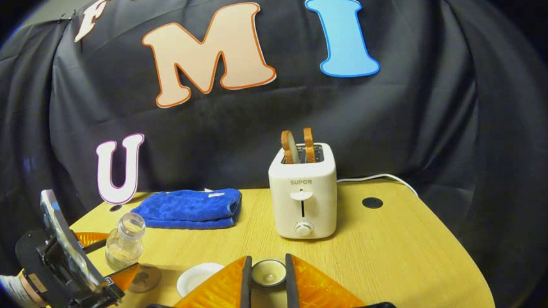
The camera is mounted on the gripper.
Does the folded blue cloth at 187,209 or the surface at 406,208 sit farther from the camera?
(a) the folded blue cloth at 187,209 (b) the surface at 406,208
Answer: a
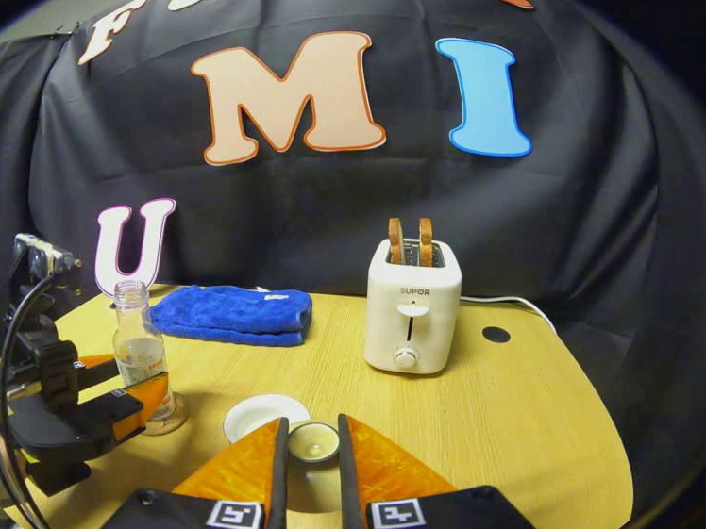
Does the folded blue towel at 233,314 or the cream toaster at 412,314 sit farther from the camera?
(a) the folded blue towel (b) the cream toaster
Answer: a
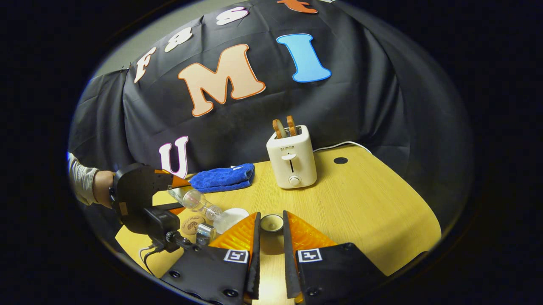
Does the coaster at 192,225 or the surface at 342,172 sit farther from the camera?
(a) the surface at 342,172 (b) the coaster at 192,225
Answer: a
